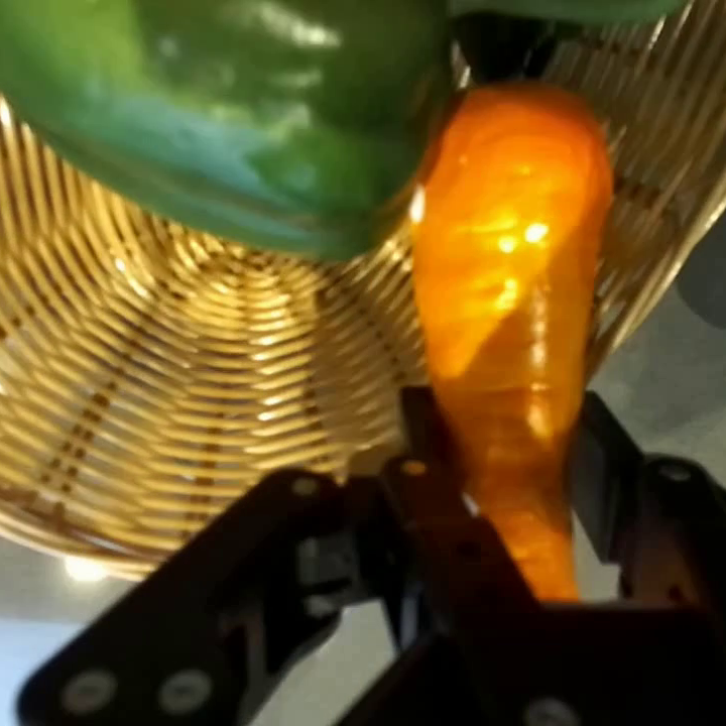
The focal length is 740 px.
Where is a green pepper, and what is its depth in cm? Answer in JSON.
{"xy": [207, 132], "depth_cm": 9.8}
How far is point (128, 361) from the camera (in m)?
0.182
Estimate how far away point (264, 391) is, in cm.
19.0
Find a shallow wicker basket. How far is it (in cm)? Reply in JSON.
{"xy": [55, 434], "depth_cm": 16.8}
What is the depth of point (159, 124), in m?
0.099
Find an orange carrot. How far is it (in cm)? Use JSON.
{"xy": [513, 281], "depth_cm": 13.6}
